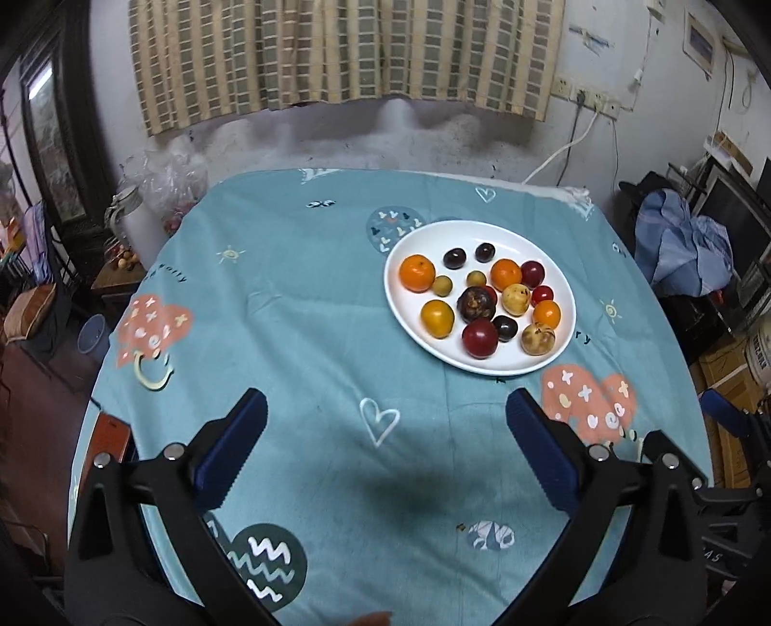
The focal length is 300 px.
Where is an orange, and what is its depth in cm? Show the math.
Position in the image: (416, 270)
Opposite edges: (409, 289), (425, 256)
Size in pixels = sqrt((425 - 409)^2 + (289 - 256)^2) = 37 px
Real size: about 4.5 cm
Depth = focal length * real size / size in pixels = 300 * 4.5 / 37 = 36.5 cm
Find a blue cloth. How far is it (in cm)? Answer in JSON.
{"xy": [386, 488], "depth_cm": 23.4}
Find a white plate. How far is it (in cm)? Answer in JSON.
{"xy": [432, 240], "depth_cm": 42.0}
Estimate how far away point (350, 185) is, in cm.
53.6
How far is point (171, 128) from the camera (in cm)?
76.2
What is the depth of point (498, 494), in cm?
22.5
